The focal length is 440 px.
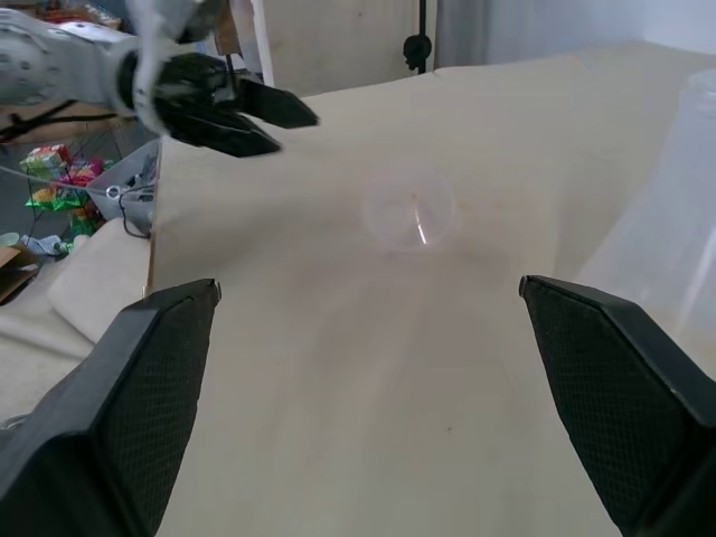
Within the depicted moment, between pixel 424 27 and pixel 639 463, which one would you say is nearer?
pixel 639 463

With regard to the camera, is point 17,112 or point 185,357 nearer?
point 185,357

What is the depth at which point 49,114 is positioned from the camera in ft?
1.038

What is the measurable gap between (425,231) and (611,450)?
0.803 feet

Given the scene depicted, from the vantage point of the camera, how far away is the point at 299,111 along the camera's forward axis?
33.4cm

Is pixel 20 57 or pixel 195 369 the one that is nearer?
pixel 195 369

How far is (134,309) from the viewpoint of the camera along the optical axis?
0.245 feet

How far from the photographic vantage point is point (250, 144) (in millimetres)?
309

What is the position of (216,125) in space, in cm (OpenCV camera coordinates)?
(-9.2, -9.7, 29.9)

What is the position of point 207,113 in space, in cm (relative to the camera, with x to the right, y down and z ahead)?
(-9.9, -10.6, 30.0)

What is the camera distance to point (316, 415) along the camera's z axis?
207 mm

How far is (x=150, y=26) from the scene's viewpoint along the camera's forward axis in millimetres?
281

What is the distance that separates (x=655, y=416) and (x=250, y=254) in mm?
278

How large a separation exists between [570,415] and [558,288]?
0.95 inches

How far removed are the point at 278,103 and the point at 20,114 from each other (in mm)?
182

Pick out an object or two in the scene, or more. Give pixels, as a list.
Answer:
- funnel [413,214]

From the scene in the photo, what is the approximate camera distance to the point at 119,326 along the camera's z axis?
0.229 ft

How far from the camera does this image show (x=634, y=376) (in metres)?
0.064
